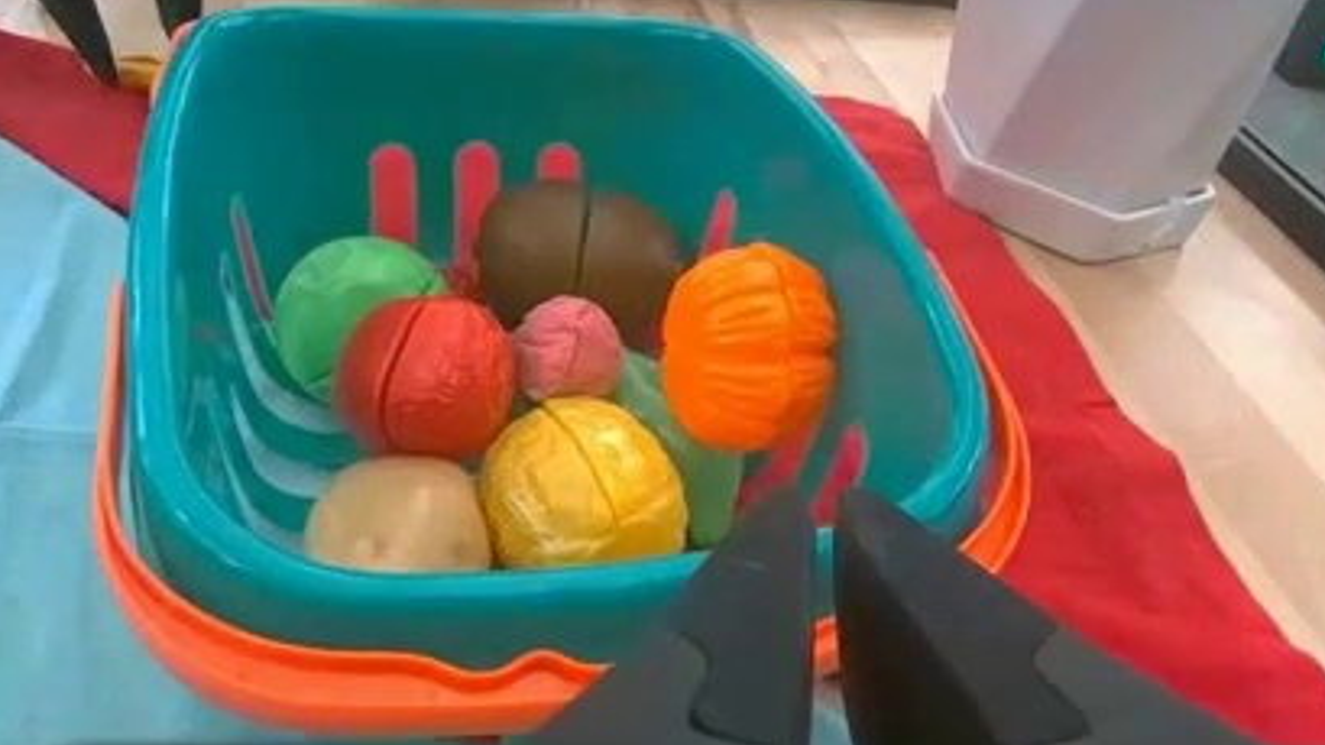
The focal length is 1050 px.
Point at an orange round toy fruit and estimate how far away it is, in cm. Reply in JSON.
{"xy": [753, 306], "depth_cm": 25.3}
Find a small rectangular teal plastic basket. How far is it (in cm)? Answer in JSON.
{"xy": [348, 114], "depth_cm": 31.8}
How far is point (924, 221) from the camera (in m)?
0.446
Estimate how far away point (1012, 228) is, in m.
0.454
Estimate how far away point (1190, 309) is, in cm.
44.0
